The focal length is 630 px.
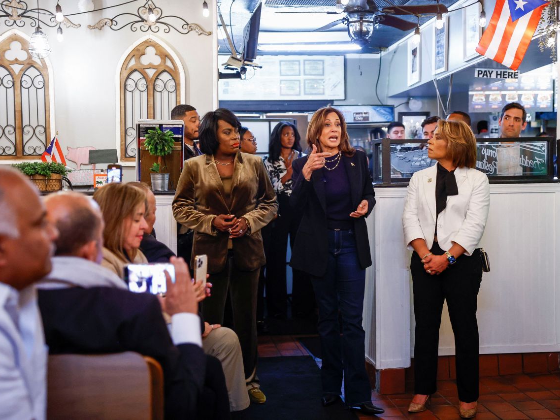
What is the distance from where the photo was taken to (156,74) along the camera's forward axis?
6497mm

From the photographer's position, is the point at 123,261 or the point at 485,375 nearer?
the point at 123,261

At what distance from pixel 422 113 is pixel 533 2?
237 inches

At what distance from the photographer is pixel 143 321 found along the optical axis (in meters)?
1.57

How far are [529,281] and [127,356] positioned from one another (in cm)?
329

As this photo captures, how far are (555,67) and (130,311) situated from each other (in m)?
7.81

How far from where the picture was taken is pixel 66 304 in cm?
156

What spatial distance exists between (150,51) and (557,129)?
413 centimetres

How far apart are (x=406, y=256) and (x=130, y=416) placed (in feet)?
8.61

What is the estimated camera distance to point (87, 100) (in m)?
6.44

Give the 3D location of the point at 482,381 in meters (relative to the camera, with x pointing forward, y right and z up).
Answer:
(3.97, 1.29, -1.10)

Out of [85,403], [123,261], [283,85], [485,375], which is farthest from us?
[283,85]

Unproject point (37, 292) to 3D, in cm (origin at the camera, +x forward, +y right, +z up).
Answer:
(156, -60, -20)

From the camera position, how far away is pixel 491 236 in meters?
4.02

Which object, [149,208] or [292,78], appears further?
[292,78]

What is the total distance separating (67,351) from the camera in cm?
158

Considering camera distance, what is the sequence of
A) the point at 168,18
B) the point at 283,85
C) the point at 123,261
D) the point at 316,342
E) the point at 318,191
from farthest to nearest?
the point at 283,85 → the point at 168,18 → the point at 316,342 → the point at 318,191 → the point at 123,261

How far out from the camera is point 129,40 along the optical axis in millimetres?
6440

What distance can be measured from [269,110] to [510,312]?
24.5 feet

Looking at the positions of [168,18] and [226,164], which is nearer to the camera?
[226,164]

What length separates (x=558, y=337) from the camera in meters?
4.11

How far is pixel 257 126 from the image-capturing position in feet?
24.6

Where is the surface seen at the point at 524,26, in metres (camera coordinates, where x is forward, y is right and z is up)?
(4.36, 1.72, 1.29)
